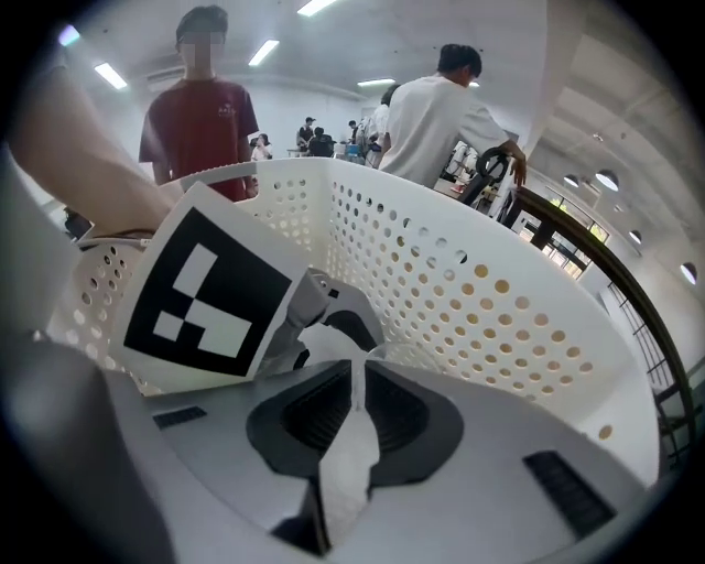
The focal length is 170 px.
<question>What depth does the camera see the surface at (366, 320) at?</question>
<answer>0.160 meters</answer>
